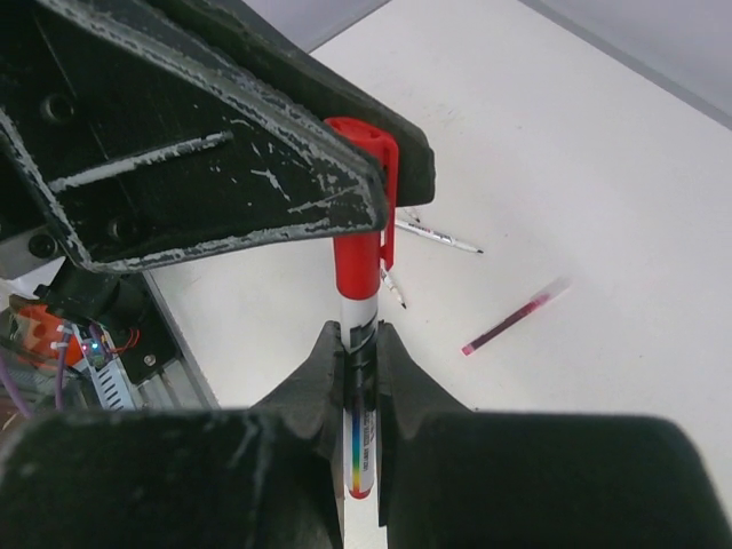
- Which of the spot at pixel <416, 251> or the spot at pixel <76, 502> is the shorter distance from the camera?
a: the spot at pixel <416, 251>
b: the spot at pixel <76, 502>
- b
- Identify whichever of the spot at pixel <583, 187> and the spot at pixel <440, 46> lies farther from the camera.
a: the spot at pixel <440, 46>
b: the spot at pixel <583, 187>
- a
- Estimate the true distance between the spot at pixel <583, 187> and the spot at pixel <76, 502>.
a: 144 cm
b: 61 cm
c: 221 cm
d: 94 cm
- b
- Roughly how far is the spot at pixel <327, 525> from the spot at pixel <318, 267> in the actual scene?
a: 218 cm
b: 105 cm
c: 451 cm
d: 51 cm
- d
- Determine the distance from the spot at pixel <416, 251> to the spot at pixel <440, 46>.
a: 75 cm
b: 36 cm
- b
